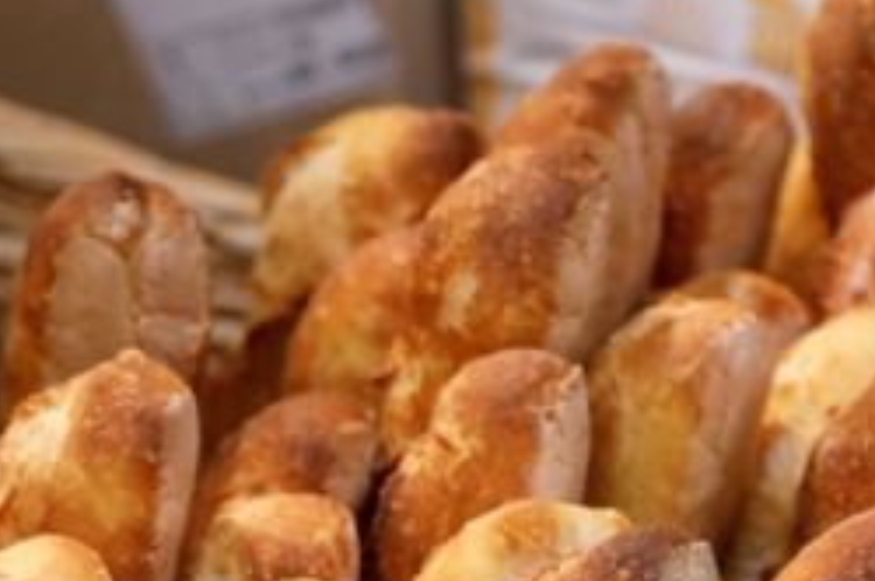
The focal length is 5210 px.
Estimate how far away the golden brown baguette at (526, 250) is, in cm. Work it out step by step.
Edges: (669, 94), (383, 429)
True span ≈ 12.8 cm
Span in the image = √((669 - 383)² + (429 - 94)²) = 440 px
Depth = focal length × true span / span in the image = 5210 × 12.8 / 440 = 151.6 cm
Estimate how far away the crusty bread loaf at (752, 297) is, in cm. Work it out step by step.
Edges: (693, 278), (805, 331)
True span ≈ 3.7 cm
Span in the image = √((805 - 693)² + (331 - 278)²) = 124 px
Depth = focal length × true span / span in the image = 5210 × 3.7 / 124 = 155.5 cm
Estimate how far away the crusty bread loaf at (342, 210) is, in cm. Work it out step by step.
Edges: (251, 292), (477, 126)
True span ≈ 8.8 cm
Span in the image = √((477 - 251)² + (292 - 126)²) = 280 px
Depth = focal length × true span / span in the image = 5210 × 8.8 / 280 = 163.7 cm
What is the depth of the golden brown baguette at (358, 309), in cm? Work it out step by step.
Edges: (417, 225), (285, 393)
True span ≈ 6.4 cm
Span in the image = √((417 - 285)² + (393 - 225)²) = 214 px
Depth = focal length × true span / span in the image = 5210 × 6.4 / 214 = 155.8 cm
